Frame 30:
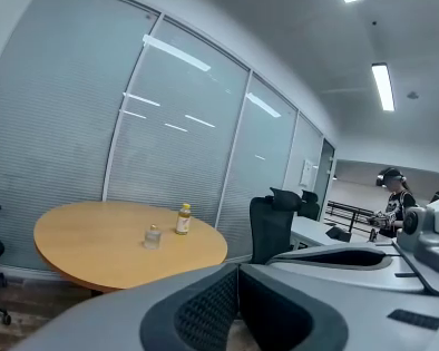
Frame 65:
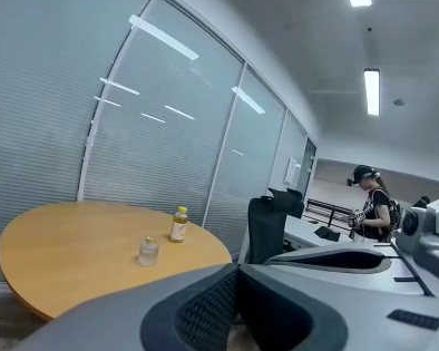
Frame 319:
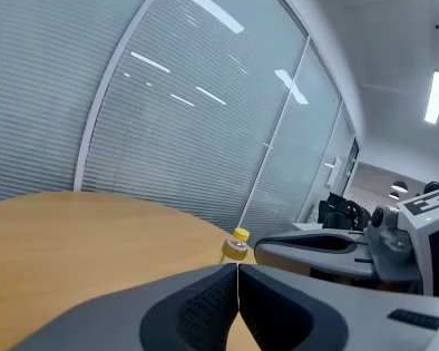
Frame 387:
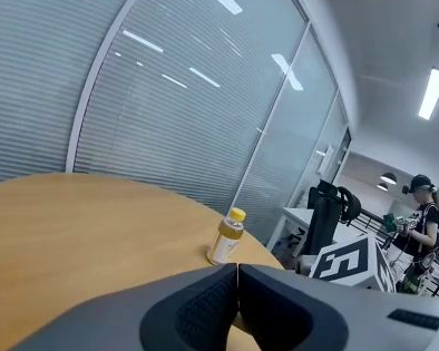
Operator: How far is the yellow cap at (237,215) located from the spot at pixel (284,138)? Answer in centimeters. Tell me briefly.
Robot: About 126 centimetres.
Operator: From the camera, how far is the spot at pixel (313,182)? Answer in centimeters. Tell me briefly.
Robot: Somewhere near 239 centimetres.
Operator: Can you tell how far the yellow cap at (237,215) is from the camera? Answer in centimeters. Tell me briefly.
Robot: 43 centimetres.
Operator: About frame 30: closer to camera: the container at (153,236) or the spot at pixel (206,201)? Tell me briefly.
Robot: Looks like the container at (153,236).
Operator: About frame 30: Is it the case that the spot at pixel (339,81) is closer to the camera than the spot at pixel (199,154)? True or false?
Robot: False
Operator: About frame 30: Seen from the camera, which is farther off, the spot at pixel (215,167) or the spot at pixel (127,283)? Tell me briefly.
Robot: The spot at pixel (215,167) is the farther one.
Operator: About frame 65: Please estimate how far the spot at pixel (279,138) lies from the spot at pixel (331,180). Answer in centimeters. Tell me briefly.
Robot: Somewhere around 263 centimetres.
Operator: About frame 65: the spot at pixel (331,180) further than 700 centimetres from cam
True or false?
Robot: False
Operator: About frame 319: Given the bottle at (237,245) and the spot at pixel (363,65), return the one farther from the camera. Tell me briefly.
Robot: The spot at pixel (363,65), it's more distant.
